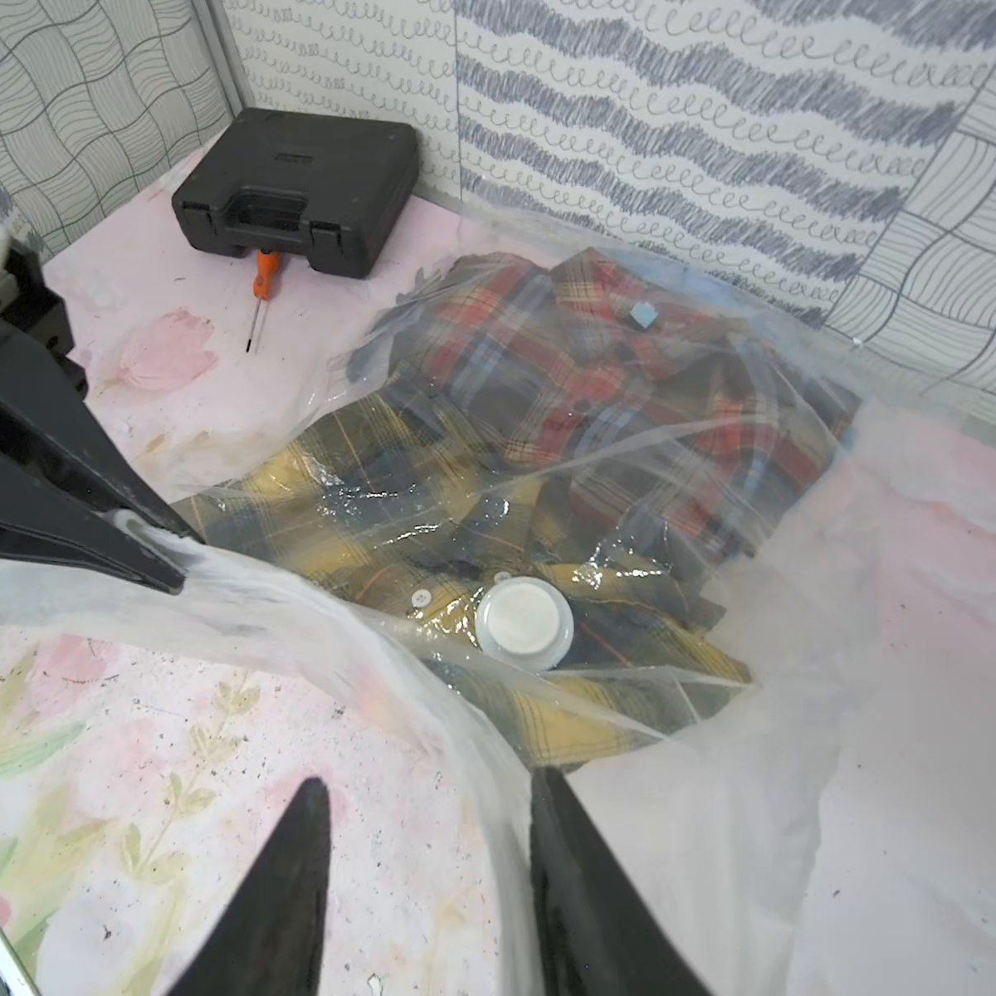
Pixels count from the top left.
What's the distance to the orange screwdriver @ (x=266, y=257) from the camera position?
616mm from the camera.
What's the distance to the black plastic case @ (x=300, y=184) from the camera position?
598mm from the camera.
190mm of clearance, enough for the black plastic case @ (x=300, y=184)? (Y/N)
N
